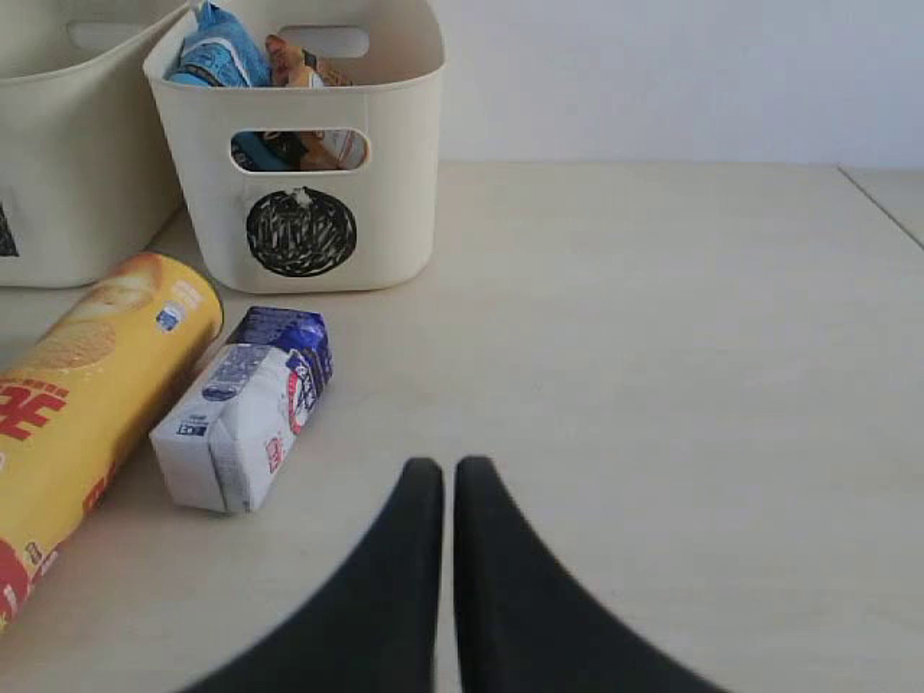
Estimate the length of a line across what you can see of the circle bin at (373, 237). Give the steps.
True span ≈ 15.8 cm
Edge pixels: (171, 146), (438, 146)
Span in the image = 438 − 171 = 267 px
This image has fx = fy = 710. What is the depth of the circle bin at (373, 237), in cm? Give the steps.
Depth = focal length × true span / span in the image = 710 × 15.8 / 267 = 42.0 cm
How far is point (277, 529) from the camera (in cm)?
32.6
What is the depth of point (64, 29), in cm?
60.4
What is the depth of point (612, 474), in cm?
35.5
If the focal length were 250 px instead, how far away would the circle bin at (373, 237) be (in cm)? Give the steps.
Depth = focal length × true span / span in the image = 250 × 15.8 / 267 = 14.8 cm
